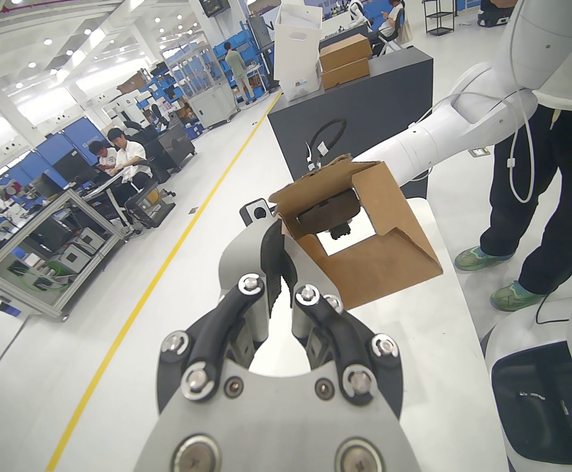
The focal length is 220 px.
[INFO] camera depth of the spot at (71, 99): 5.25 m
[INFO] the spot at (69, 75) vs the spot at (129, 302) closest: The spot at (129, 302)
[INFO] the spot at (59, 146) rearward offset from the spot at (109, 434): 3.59 m
[INFO] extra camera distance the spot at (124, 307) compared to the spot at (313, 116): 0.89 m
[INFO] d(the spot at (69, 75), the spot at (109, 434)): 8.20 m
